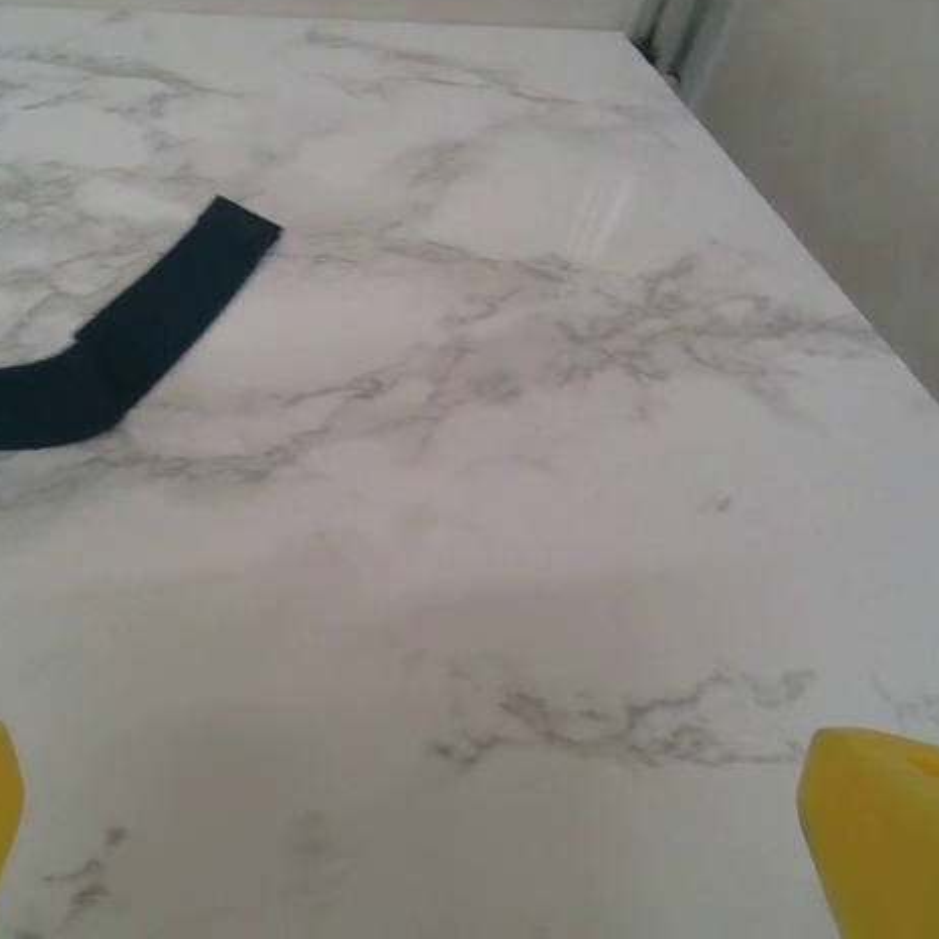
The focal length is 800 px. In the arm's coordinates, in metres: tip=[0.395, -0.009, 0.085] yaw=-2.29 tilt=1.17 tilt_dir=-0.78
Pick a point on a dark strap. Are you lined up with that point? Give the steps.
Dark strap: pixel (63, 384)
Spot straight below the gripper: (356, 904)
Error right in the image ≈ -0.084 m
Error up in the image ≈ 0.118 m
Image right, in the arm's axes = (cos(yaw), sin(yaw)) = (cos(-2.29), sin(-2.29)) = (-0.659, -0.752)
Image up, in the arm's axes = (-sin(yaw), cos(yaw)) = (0.752, -0.659)
Move = error right × image right + error up × image up = -0.084 × (-0.659, -0.752) + 0.118 × (0.752, -0.659) = (0.144, -0.015) m
New position = tip + move = (0.395, -0.009) + (0.144, -0.015) = (0.539, -0.024) m
Length of the move = √(0.144² + (-0.015)²) = 0.145 m
Lined up (within 0.02 m)? 0.145 ≥ 0.02, so no
